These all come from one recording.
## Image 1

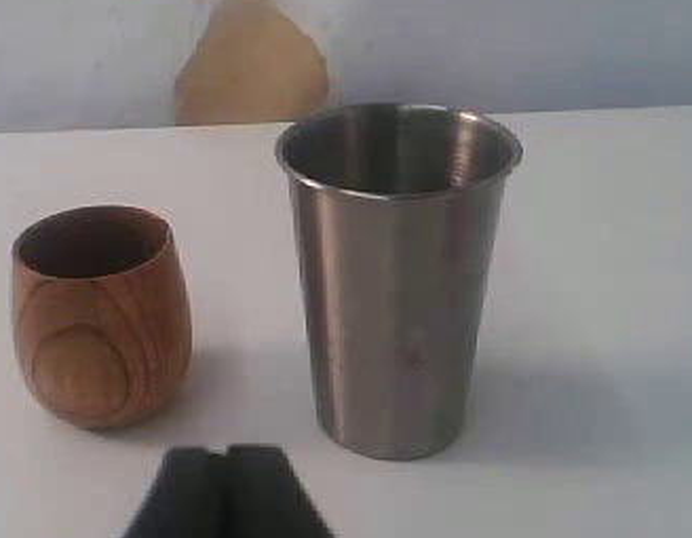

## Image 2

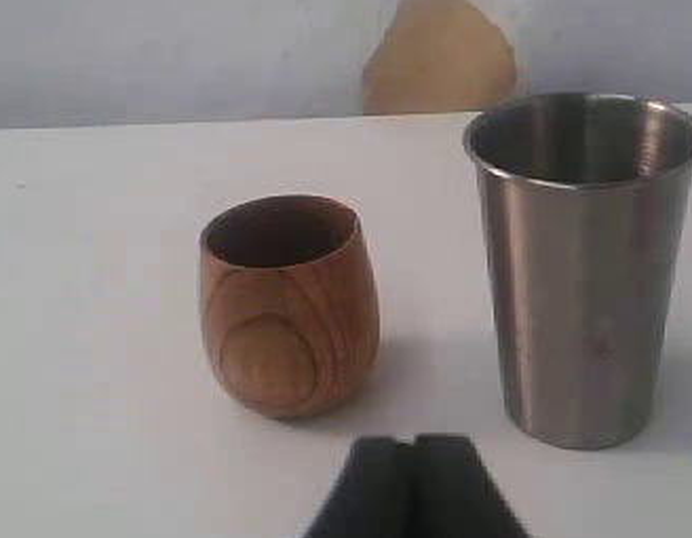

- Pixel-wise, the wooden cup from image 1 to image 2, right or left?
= right
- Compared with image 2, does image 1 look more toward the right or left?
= right
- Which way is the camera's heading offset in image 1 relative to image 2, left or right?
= right
